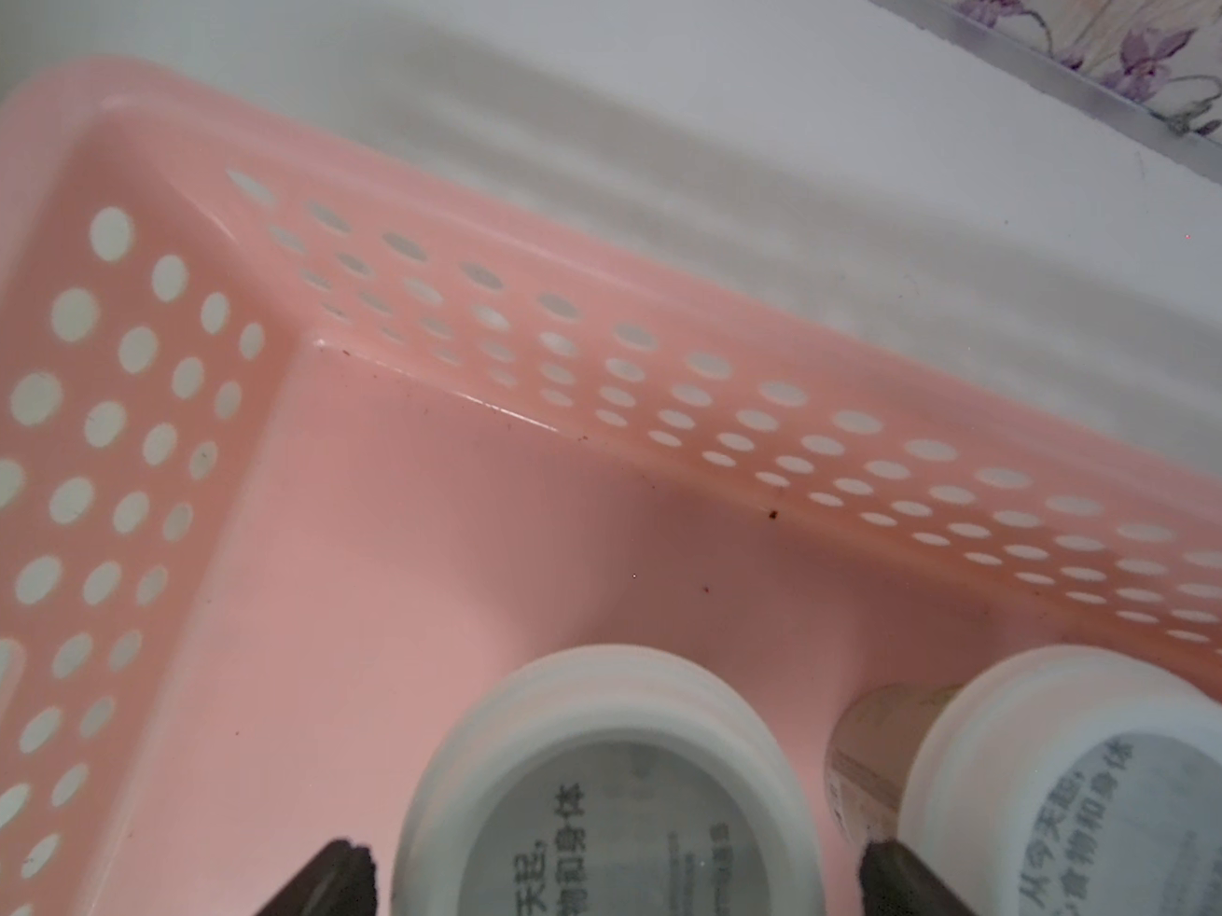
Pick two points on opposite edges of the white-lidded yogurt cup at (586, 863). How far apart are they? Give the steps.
Physical span ~ 6.2 cm
Edge pixels: (396, 863), (819, 863)
Apparent span = 819 - 396 = 423 px
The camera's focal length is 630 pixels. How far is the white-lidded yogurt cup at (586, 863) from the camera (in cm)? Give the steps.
Distance from the camera = focal length * physical span / apparent span = 630 * 6.2 / 423 = 9.2 cm
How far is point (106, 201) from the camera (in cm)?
11.2
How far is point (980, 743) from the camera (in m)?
0.106
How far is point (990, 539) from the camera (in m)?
0.150
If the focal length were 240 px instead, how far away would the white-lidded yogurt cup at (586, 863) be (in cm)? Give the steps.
Distance from the camera = focal length * physical span / apparent span = 240 * 6.2 / 423 = 3.5 cm
